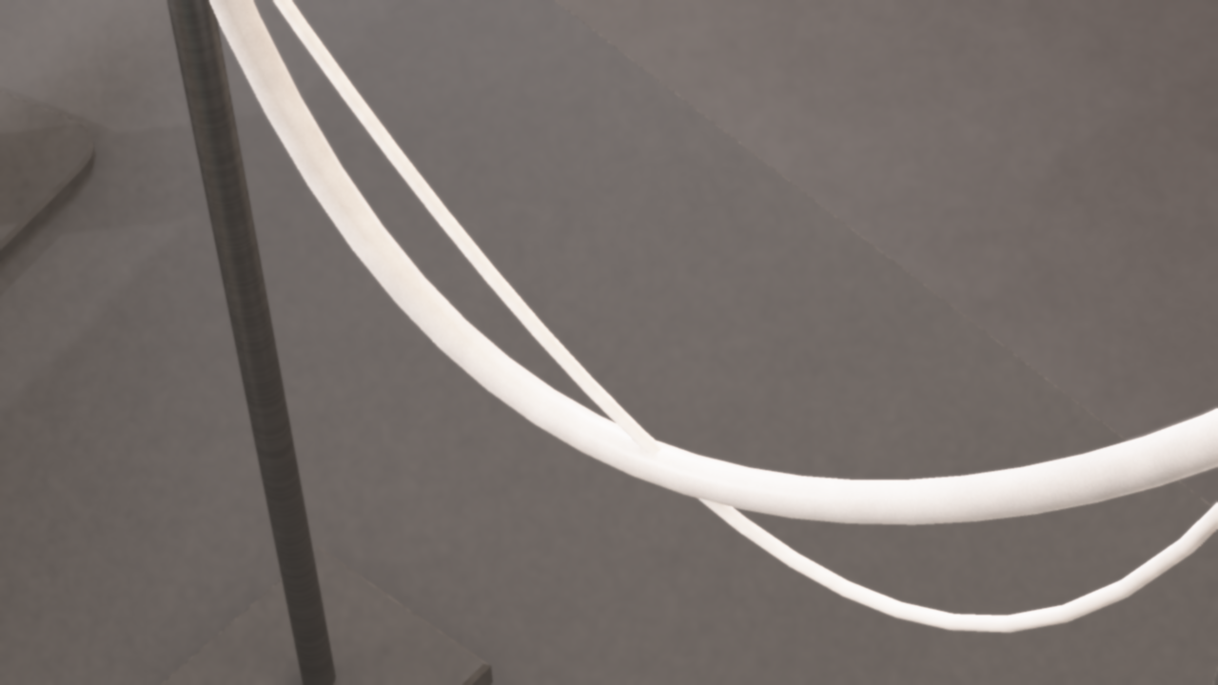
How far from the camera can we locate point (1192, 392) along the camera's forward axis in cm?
192.5

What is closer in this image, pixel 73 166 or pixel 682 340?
pixel 682 340

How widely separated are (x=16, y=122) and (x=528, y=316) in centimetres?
56.7

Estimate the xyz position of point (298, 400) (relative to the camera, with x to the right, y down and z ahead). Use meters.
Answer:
(-0.134, 0.025, 1.066)

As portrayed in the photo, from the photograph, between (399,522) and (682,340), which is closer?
(399,522)

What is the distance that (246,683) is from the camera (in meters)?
0.948

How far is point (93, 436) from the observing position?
1055 millimetres

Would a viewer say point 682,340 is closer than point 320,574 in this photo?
No

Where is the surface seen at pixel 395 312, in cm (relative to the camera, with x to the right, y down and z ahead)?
(-9.5, -1.3, 110.0)

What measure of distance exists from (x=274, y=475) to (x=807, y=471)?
0.884 ft

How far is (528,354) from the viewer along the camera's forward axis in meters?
1.081

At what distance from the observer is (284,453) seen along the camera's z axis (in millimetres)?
843

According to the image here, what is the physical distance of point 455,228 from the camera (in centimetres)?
68.1

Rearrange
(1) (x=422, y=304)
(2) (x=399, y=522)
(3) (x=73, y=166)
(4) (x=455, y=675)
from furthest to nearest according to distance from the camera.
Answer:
1. (3) (x=73, y=166)
2. (2) (x=399, y=522)
3. (4) (x=455, y=675)
4. (1) (x=422, y=304)

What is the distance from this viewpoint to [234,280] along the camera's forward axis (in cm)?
77.9

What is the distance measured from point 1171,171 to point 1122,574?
1.160 m

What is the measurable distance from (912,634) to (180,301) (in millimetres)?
364

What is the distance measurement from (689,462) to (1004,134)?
1.509 metres

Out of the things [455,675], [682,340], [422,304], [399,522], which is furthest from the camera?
[682,340]

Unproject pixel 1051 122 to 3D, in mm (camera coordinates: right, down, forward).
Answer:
(382, -191, 2140)

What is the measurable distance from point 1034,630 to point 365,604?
26.3 cm

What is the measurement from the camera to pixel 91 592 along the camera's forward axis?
3.274ft

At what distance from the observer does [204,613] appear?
989 mm
